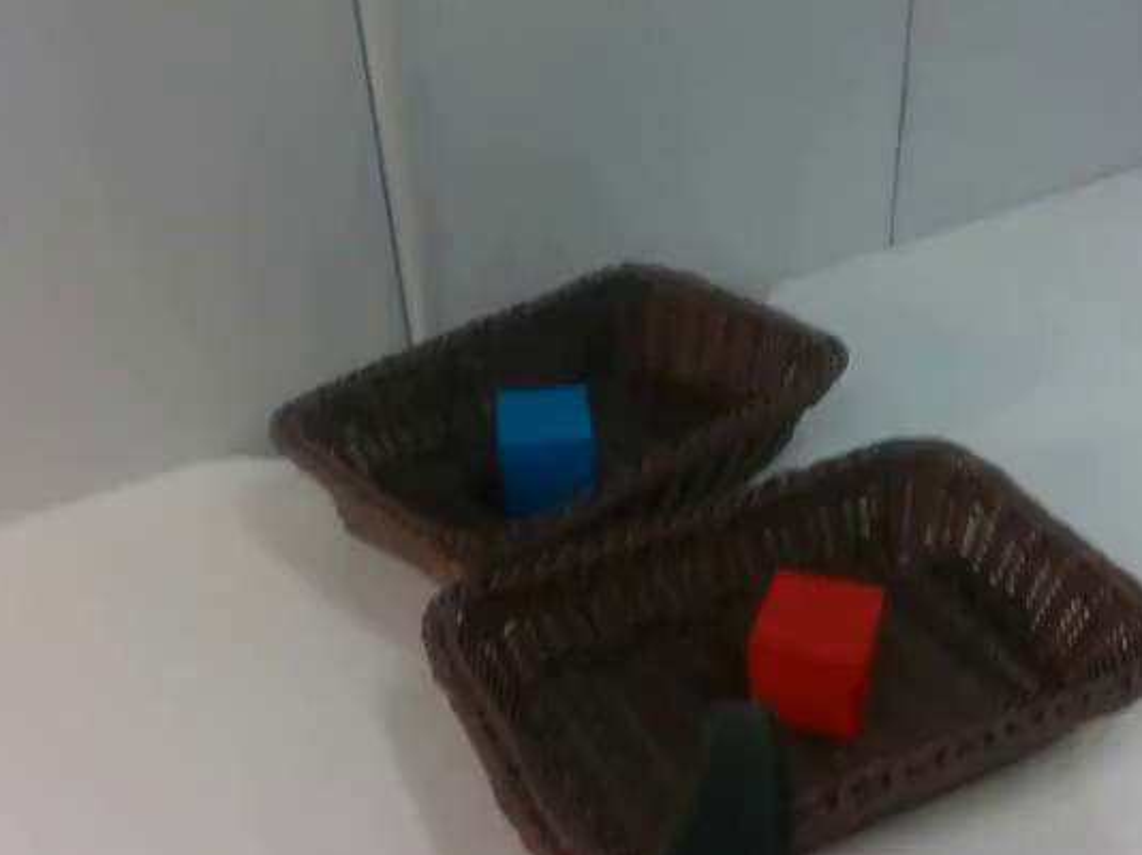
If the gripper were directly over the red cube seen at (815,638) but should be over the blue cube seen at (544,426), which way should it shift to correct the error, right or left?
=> left
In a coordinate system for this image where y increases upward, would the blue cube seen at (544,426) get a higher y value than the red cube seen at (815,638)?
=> yes
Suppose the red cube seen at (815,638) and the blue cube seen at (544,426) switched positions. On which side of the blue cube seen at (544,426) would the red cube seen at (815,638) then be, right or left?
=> left
